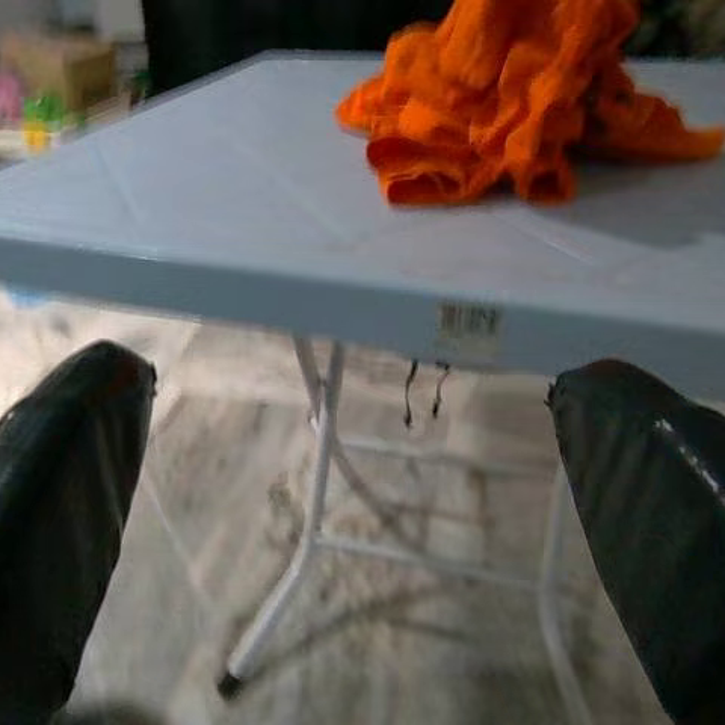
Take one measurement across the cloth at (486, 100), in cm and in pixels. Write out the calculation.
Actual size ~ 27.1 cm
Opposite edges: (341, 103), (660, 98)
Size in the image = sqrt((660 - 341)**2 + (103 - 98)**2) = 319 px
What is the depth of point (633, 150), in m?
0.45
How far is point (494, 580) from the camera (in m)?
0.94
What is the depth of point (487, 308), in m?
0.30
